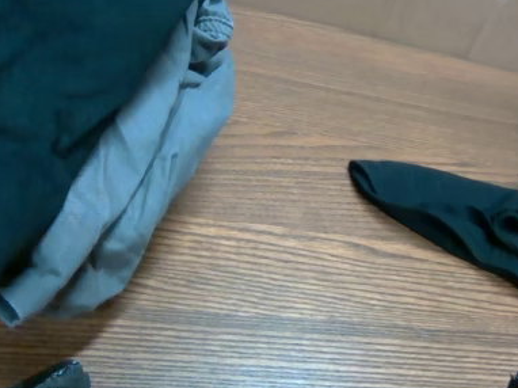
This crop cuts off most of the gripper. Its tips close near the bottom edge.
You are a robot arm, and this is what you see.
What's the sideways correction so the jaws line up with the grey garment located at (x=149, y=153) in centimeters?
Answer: left: 7 centimetres
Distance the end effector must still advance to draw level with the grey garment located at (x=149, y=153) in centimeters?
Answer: around 12 centimetres
